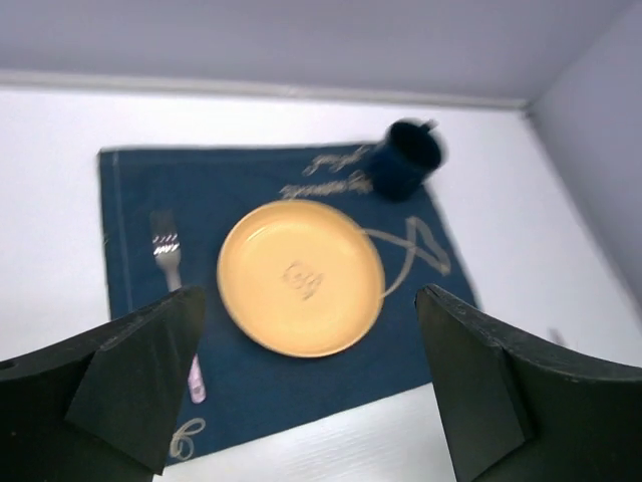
the spot at pixel <234, 175> observed depth (meters) ... 0.526
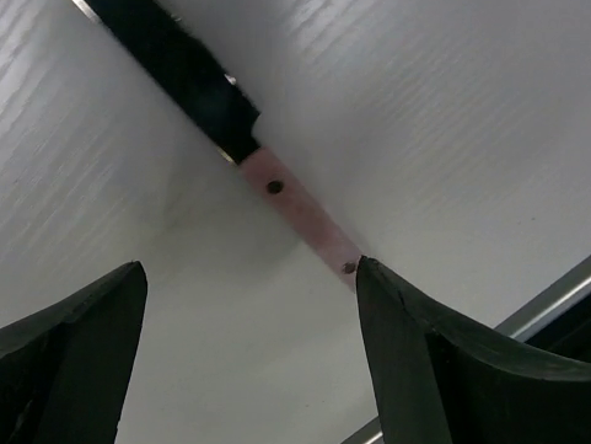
the spot at pixel <374, 196> observed depth (meters) ... 0.176
